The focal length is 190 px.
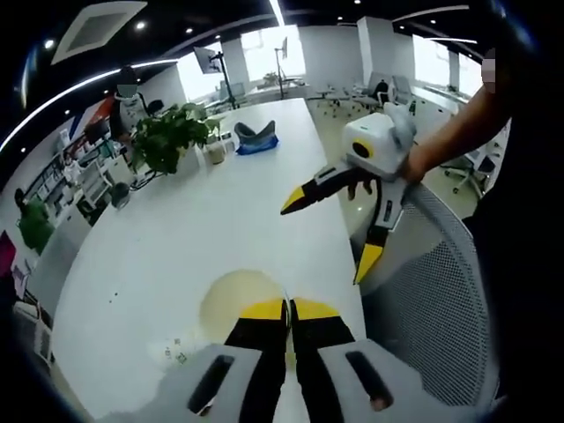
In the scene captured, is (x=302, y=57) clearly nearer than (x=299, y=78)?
No

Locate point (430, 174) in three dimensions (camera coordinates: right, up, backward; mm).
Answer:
(1706, 429, -1695)

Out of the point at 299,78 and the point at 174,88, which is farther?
the point at 174,88

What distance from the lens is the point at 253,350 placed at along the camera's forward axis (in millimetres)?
60

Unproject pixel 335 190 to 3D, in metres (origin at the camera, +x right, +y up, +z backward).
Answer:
(0.070, 0.029, -0.261)

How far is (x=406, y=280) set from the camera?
0.747 ft

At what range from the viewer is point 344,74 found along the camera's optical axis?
142.46 inches

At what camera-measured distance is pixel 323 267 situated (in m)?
0.323

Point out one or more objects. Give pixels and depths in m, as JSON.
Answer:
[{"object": "chair", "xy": [432, 300], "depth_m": 0.174}, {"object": "potted plant", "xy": [163, 137], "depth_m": 0.516}]

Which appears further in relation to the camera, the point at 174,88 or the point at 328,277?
the point at 174,88

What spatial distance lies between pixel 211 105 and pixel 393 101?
2636 millimetres

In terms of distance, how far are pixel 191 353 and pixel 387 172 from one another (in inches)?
13.94

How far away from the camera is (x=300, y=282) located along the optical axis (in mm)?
310

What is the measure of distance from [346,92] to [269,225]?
4.475m

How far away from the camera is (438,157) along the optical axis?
207mm

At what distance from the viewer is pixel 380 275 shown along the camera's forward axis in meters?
0.279

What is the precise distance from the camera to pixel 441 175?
5.427 feet

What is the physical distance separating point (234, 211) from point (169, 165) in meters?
0.394
